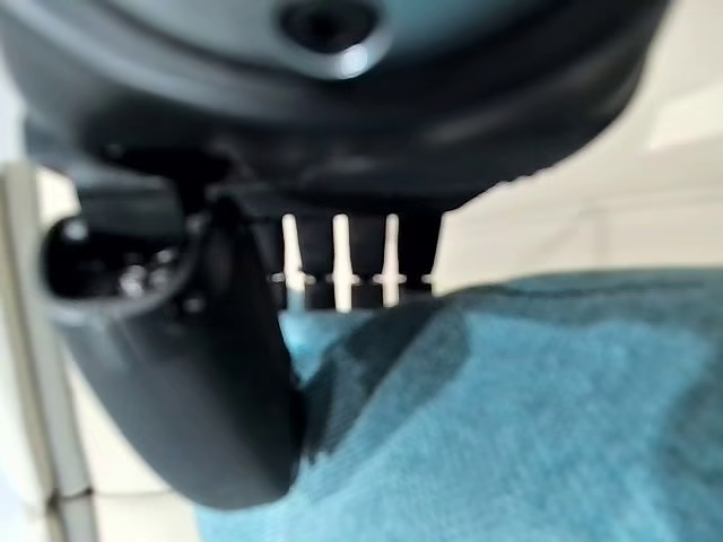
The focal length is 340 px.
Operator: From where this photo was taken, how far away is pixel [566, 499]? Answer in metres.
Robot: It's 0.068 m away.
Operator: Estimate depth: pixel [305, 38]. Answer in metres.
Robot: That's 0.046 m.
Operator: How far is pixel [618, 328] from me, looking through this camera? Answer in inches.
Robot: Around 3.2 in.
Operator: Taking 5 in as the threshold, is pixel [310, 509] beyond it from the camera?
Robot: no
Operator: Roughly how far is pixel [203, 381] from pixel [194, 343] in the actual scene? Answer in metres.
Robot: Best guess: 0.010 m.
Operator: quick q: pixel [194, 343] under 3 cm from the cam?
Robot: no
